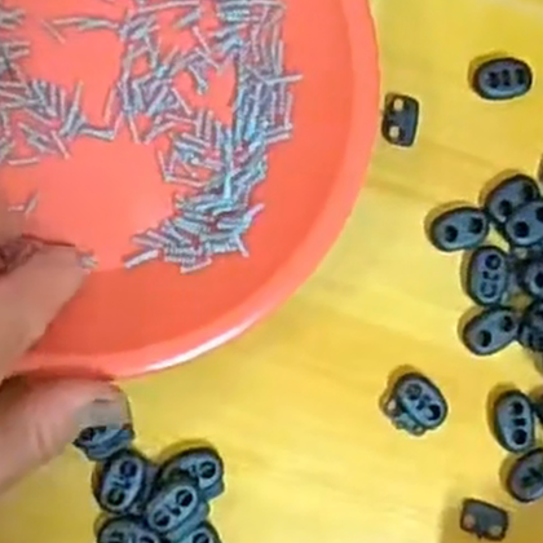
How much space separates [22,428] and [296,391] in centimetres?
10.1

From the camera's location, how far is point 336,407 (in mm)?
353

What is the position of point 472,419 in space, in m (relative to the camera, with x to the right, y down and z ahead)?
(0.073, 0.054, 0.357)

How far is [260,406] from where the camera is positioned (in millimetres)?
349

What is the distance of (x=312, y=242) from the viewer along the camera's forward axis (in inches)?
12.95

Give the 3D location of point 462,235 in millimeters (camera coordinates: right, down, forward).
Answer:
(70, -13, 357)

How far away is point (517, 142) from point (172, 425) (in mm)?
164

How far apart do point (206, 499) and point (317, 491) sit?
0.04m

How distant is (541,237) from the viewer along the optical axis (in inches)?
14.09

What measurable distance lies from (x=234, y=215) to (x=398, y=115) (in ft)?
0.23

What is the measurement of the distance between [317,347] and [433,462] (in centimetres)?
6.0

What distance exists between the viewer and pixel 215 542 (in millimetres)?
341

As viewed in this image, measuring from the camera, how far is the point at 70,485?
33.7 centimetres

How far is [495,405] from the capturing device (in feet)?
1.18

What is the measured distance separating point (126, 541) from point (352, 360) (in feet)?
0.33

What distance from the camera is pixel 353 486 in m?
0.35

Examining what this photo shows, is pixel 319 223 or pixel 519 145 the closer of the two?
pixel 319 223

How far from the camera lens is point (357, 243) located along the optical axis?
358 millimetres

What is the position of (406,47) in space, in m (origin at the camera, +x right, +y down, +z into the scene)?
(0.050, -0.083, 0.363)
